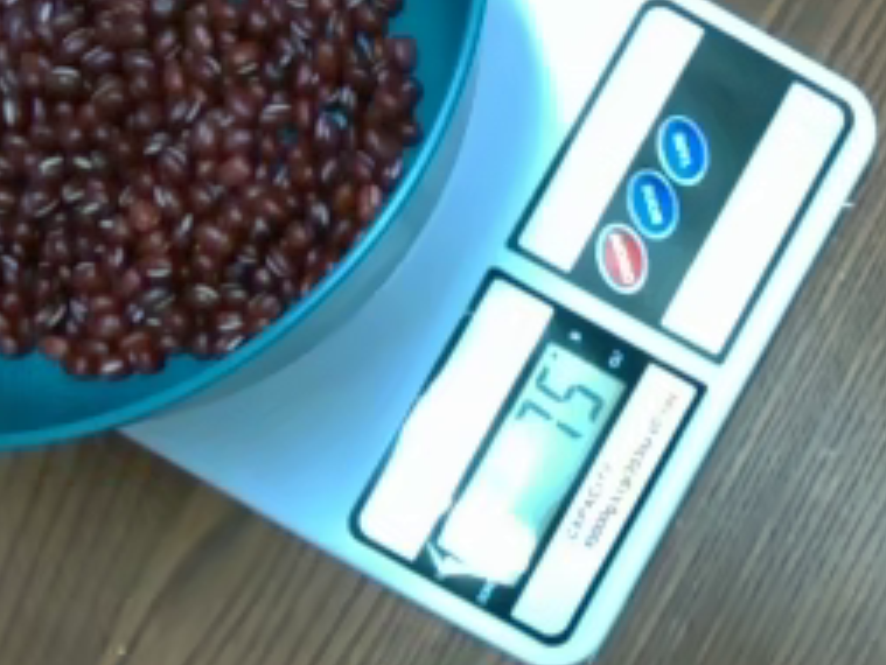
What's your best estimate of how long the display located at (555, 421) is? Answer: approx. 55mm
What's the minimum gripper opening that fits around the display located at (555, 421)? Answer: approx. 20mm
